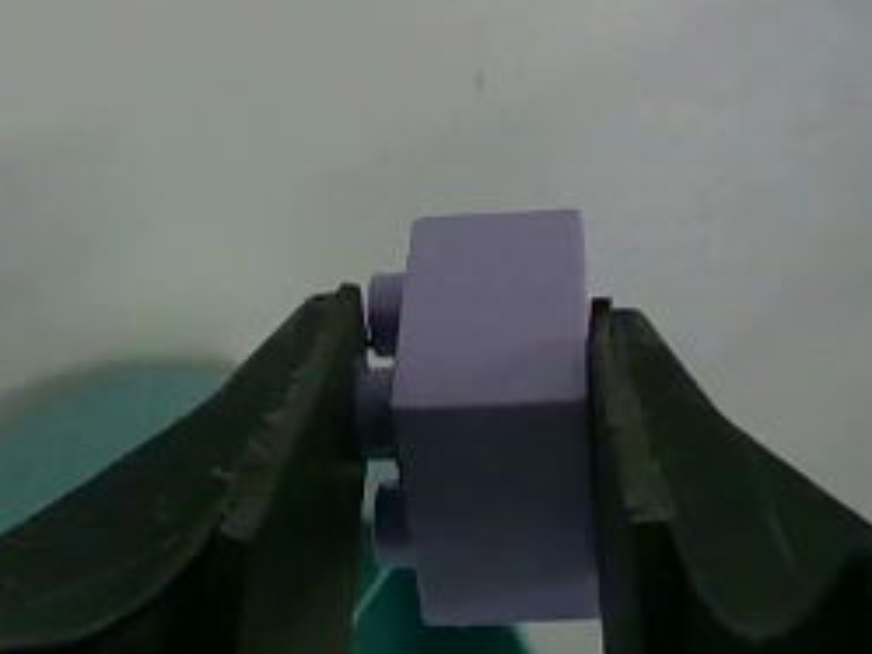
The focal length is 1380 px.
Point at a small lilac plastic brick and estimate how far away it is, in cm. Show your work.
Location: (495, 330)
Edge pixels: (484, 213), (497, 622)
Apparent size = sqrt((497 - 484)^2 + (622 - 213)^2) = 409 px
Actual size: about 4.2 cm
Depth = focal length * actual size / apparent size = 1380 * 4.2 / 409 = 14.2 cm
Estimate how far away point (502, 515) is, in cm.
13.3
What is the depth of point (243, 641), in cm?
8.0
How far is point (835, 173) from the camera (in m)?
0.405
